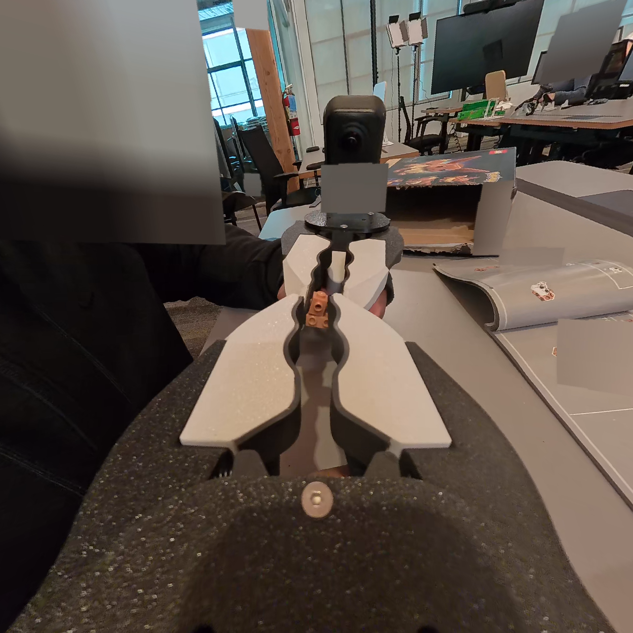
**Is the point at 407,321 located more distant from the camera compared to the point at 431,70?**
No

**Is the point at 603,490 located more distant from the camera compared to the point at 616,101?**
No

**Is the point at 628,536 located more distant from the camera compared to the point at 430,335?**
No

**What is the depth value of the point at 208,442? Report lengths in mm.**
63 mm

**Report the point-to-point distance between the point at 407,321 and the point at 603,490. Report lengths in mm.**
185 mm

